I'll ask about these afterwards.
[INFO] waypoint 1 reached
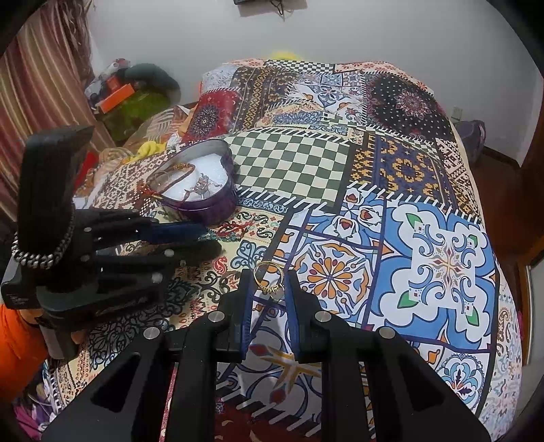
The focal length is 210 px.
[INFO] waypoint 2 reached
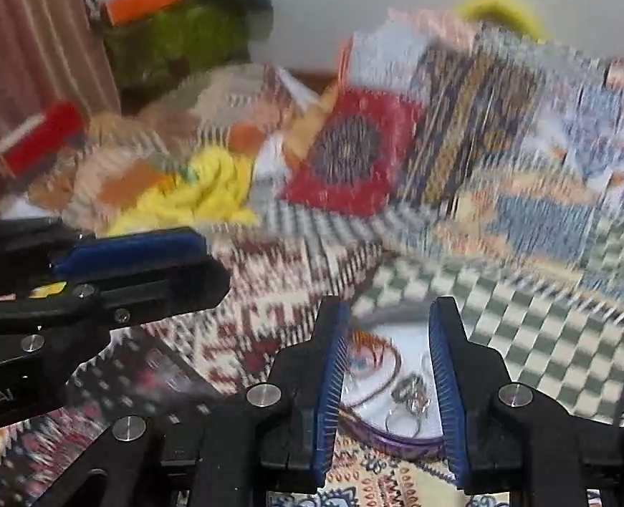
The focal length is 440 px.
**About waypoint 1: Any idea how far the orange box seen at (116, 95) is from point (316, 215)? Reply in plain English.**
approx 1.635 m

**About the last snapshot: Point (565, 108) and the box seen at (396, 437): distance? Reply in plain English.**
It's about 0.563 m.

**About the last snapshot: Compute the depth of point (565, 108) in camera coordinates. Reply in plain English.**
Depth: 0.555 m.

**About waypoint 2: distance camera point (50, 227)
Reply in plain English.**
Its depth is about 0.163 m.

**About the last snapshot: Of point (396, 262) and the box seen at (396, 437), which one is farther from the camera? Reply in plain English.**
The more distant is point (396, 262).

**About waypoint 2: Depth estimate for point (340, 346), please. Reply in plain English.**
I'd say 0.101 m.

